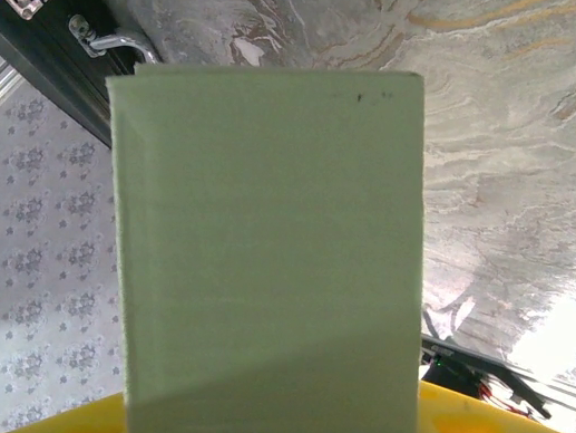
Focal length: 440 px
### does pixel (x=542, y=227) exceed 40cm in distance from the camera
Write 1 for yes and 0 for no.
0

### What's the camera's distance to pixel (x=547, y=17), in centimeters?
around 10.2cm

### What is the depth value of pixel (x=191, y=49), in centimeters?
around 26.8cm

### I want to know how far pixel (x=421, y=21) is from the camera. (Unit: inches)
around 5.0in

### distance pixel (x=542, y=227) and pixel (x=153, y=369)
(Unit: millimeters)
around 161mm

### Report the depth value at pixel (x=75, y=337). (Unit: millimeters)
around 712mm

